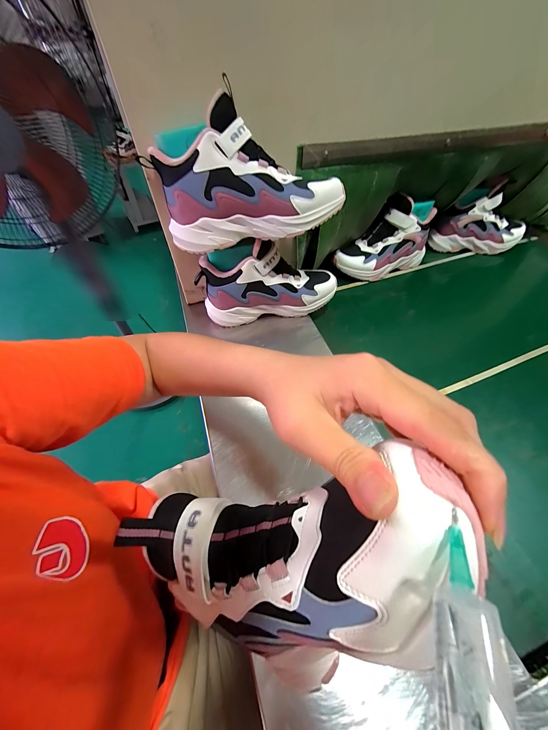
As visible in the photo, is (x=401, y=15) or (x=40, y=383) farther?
(x=401, y=15)

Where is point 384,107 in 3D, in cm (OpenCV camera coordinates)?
(18.8, -43.7, 44.3)

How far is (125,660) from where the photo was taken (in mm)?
201

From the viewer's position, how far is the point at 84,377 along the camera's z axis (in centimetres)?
21.4

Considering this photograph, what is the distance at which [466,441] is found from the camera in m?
0.10

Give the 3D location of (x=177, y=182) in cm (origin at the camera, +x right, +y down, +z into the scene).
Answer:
(-12.1, -22.8, 32.7)

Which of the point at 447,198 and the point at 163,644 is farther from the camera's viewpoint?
the point at 447,198

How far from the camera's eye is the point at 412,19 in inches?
12.21

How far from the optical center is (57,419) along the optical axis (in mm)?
198

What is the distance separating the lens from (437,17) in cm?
32.9

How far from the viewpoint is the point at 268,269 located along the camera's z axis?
432mm

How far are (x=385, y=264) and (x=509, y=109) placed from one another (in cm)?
34.2

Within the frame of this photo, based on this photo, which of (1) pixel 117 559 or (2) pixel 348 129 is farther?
(2) pixel 348 129

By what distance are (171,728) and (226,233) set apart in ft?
1.92

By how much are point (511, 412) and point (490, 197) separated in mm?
537

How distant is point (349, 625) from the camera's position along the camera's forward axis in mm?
113

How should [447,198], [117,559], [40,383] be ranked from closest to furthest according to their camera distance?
[40,383], [117,559], [447,198]

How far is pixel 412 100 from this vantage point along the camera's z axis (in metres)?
0.44

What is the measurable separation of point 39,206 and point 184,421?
88.5cm

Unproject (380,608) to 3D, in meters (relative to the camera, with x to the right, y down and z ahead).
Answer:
(0.043, 0.097, 0.104)

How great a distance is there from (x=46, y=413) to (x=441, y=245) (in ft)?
2.84

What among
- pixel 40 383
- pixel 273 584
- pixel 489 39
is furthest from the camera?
pixel 489 39

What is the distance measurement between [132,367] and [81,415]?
62 mm
